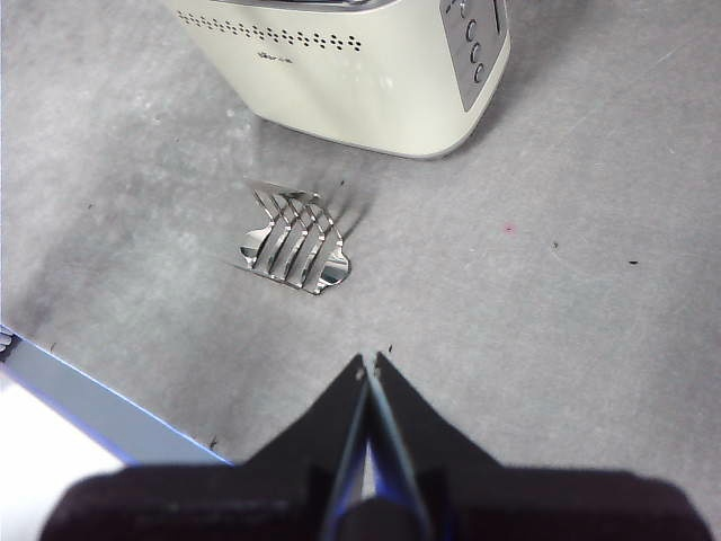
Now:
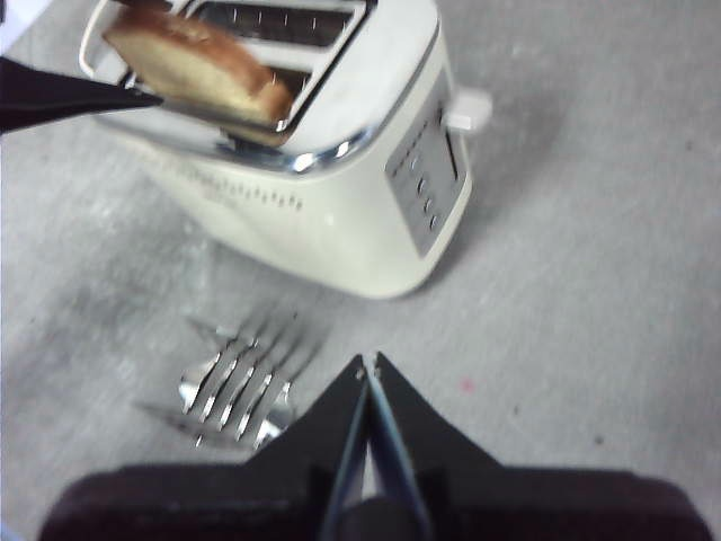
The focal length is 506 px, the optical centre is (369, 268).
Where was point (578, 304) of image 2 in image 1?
[614, 150]
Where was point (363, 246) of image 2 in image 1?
[415, 91]
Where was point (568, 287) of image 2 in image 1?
[604, 136]
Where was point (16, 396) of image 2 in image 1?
[85, 272]
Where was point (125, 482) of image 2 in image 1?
on the gripper
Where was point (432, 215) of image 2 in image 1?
[478, 63]
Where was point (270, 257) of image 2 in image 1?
[318, 126]
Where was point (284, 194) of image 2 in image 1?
[345, 32]
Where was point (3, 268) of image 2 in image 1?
[54, 163]
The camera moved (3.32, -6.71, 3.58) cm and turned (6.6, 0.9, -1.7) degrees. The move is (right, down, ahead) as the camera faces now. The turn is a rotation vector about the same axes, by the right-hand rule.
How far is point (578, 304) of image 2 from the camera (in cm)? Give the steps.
In image 1: (614, 150)
Lens distortion: small
Corrected for the turn = (614, 150) rotated by (-6.6, -0.9, 1.7) degrees = (602, 218)
Parallax in y = 218 - 304 = -86 px
Pixels from centre = 218 - 268 = -50 px
Depth = (focal length · move down - pixels from centre · move ahead) / parallax = (506 · (-6.71) - (-50) · 3.58) / (-86) = (-3395.26 - (-179)) / (-86) = -3216.26 / (-86) = 37.4 cm
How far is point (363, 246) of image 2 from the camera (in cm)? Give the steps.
In image 1: (415, 91)
Lens distortion: small
Corrected for the turn = (415, 91) rotated by (-6.6, -0.9, 1.7) degrees = (410, 156)
Parallax in y = 156 - 246 = -90 px
Pixels from centre = 156 - 268 = -112 px
Depth = (focal length · move down - pixels from centre · move ahead) / parallax = (506 · (-6.71) - (-112) · 3.58) / (-90) = (-3395.26 - (-400.96)) / (-90) = -2994.3 / (-90) = 33.3 cm
